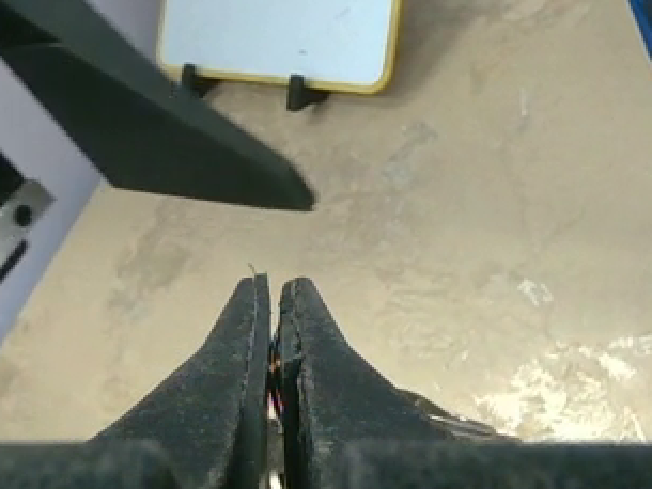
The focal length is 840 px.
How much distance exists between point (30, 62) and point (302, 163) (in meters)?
0.52

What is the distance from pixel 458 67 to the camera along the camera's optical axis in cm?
66.8

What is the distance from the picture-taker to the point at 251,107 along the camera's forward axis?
0.78 meters

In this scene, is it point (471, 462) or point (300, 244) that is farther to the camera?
point (300, 244)

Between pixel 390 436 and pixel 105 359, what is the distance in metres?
0.66

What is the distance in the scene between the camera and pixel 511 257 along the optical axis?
552 millimetres

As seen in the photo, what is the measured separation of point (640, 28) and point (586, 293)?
206 mm

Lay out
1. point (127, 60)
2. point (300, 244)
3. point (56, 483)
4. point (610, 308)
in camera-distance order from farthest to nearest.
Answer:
point (300, 244)
point (610, 308)
point (127, 60)
point (56, 483)

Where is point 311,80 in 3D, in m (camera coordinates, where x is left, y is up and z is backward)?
(0.013, 0.140, -0.708)

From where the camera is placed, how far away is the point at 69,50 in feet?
0.59

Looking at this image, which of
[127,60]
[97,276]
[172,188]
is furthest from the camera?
[97,276]

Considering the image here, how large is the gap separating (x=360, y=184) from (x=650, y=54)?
0.23 metres

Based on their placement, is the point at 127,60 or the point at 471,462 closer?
the point at 471,462

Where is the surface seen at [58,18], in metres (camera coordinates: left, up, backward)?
(0.060, 0.051, -0.183)

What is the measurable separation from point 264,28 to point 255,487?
2.331ft

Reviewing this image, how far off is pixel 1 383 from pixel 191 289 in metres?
0.22

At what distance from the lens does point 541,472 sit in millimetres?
35

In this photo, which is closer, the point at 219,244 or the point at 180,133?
the point at 180,133

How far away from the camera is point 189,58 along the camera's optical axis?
0.81 metres

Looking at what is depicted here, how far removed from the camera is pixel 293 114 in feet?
2.44

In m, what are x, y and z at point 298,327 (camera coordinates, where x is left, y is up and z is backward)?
(0.004, -0.012, -0.118)

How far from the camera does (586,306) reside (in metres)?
0.51

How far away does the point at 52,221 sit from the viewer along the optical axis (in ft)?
2.71
